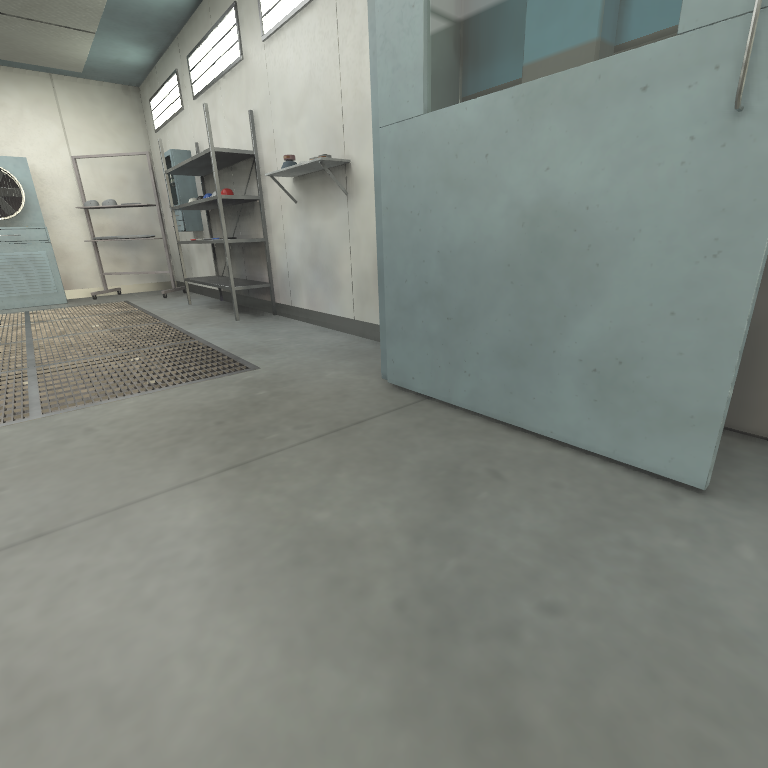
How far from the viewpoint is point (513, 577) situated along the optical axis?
0.904 meters

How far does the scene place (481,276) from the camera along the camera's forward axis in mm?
1517

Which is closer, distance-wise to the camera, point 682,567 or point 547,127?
point 682,567

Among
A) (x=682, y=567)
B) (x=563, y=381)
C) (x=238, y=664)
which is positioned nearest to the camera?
(x=238, y=664)

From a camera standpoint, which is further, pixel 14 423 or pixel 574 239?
pixel 14 423

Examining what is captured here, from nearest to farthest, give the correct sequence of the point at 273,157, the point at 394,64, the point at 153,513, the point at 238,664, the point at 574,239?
the point at 238,664, the point at 153,513, the point at 574,239, the point at 394,64, the point at 273,157

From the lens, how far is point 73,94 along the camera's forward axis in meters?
5.399

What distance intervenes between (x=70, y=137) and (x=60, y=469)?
20.049 ft

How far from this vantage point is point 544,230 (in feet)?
4.280

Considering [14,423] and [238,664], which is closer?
[238,664]

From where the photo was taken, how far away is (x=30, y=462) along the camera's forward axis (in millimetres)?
1459

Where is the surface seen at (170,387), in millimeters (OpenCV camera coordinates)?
(-1079, 18, 2150)

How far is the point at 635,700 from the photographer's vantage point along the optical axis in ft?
2.171

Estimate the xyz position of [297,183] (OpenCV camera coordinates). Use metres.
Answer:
(-0.663, -1.536, 3.257)

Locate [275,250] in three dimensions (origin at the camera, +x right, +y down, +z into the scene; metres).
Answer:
(-0.970, -1.193, 3.801)

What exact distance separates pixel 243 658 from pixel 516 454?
3.196ft

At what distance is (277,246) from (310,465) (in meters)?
2.886

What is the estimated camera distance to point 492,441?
1489 mm

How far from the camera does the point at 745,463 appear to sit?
129.8 cm

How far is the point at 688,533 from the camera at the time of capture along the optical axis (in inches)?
39.90

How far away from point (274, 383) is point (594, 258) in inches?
60.56

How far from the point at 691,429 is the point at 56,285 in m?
6.587

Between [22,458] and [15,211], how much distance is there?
5.257 meters
